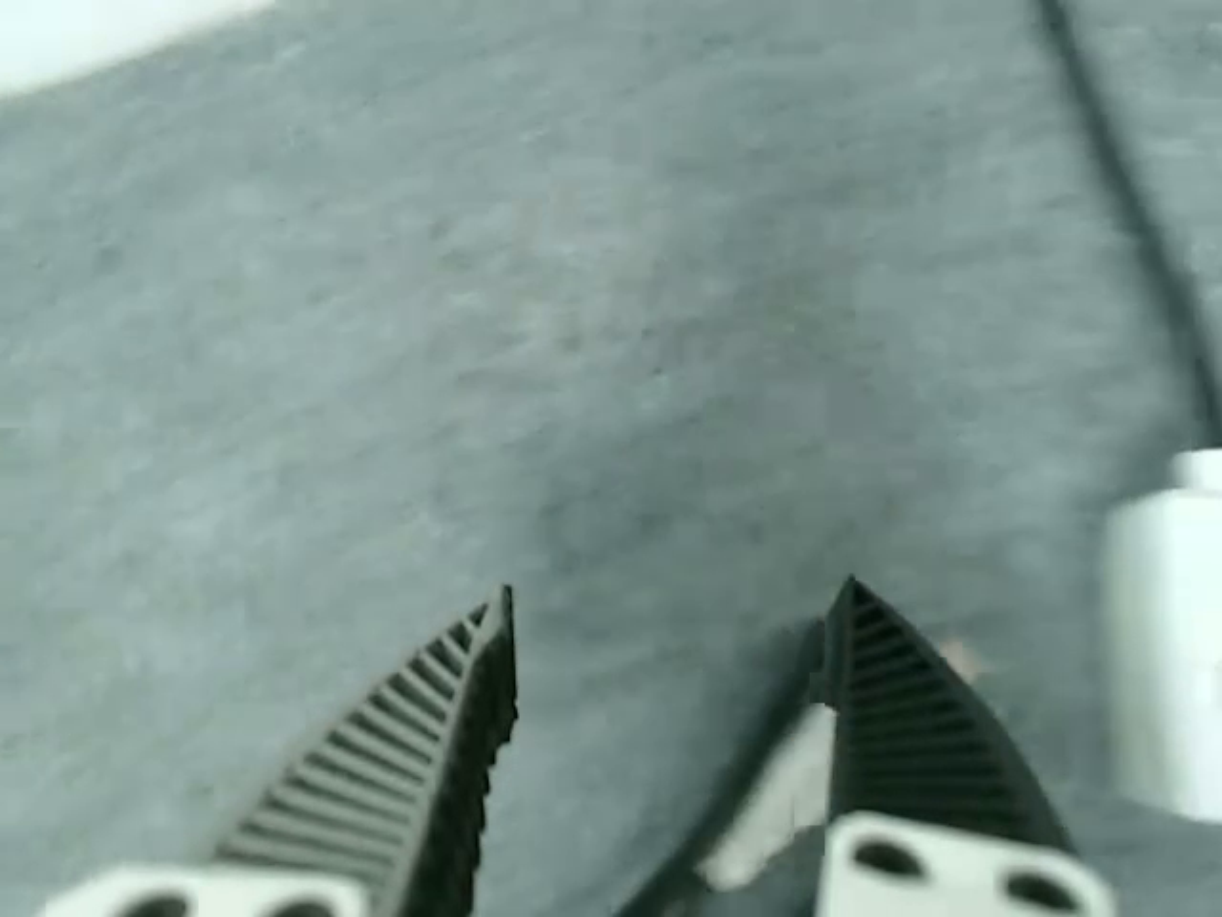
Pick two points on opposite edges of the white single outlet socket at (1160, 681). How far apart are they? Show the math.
Actual span ≈ 4.9 cm
Endpoints: (1160, 490), (1160, 809)
Span in the image = 809 − 490 = 319 px
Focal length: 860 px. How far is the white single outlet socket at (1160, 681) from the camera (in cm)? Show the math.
Depth = focal length × actual span ÷ span in the image = 860 × 4.9 ÷ 319 = 13.2 cm
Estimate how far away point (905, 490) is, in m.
0.159
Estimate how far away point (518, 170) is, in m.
0.186
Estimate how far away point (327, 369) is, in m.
0.179
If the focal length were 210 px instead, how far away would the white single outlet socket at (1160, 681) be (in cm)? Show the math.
Depth = focal length × actual span ÷ span in the image = 210 × 4.9 ÷ 319 = 3.2 cm
